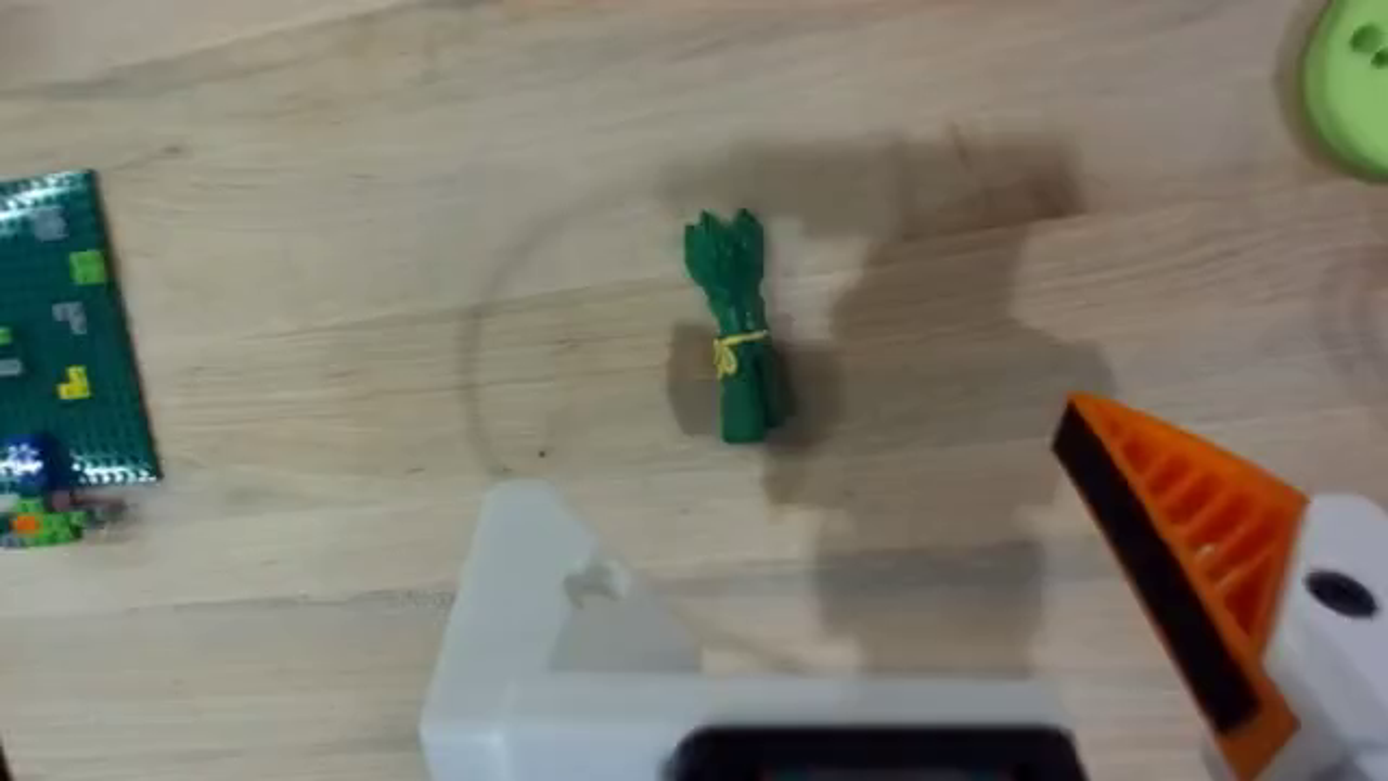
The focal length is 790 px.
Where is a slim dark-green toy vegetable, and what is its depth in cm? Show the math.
Location: (738, 326)
Endpoints: (720, 217), (750, 443)
Span in pixels = sqrt((750 - 720)^2 + (443 - 217)^2) = 228 px
Physical span ≈ 9.8 cm
Distance = focal length * physical span / span in pixels = 790 * 9.8 / 228 = 34.0 cm
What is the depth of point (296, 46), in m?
0.373
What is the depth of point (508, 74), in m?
0.358
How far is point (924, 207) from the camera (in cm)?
33.7
